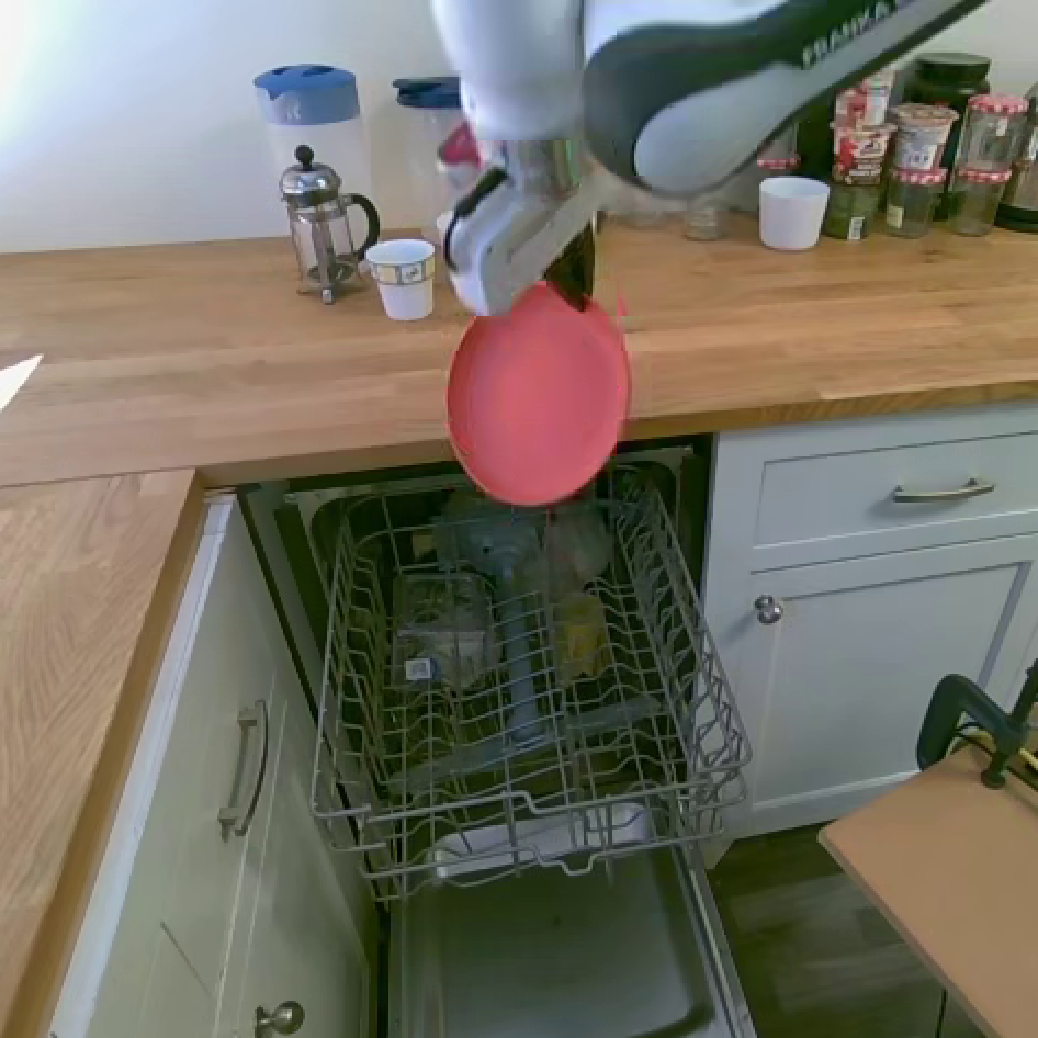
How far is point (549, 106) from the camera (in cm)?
52.1
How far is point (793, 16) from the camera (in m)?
0.402
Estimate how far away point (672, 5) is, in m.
0.427
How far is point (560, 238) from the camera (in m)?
0.642
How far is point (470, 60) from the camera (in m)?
0.489
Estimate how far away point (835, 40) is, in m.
0.414
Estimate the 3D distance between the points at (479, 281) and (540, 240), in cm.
6.2
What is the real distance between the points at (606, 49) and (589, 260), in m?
0.274
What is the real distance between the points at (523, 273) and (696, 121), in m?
0.226
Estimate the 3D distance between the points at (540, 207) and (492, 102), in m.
0.097
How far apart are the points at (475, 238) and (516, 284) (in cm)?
6.1
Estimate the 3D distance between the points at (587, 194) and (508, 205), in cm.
8.4
